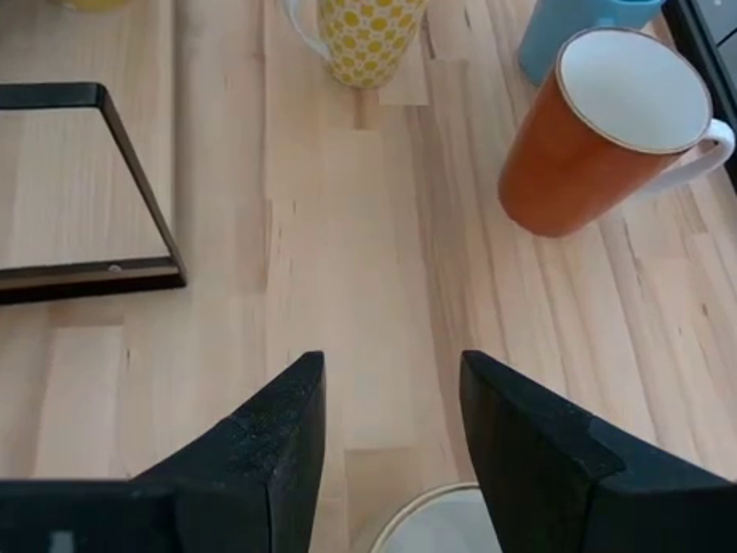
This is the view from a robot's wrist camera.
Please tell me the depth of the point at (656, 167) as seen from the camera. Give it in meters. About 0.30 meters
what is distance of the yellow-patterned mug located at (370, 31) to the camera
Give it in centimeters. About 36 centimeters
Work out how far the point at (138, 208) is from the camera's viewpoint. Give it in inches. About 12 inches
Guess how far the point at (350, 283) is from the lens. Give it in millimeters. About 361 millimeters
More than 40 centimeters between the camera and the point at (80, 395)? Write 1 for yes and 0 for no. 0
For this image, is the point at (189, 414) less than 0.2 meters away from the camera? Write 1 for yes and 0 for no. 0
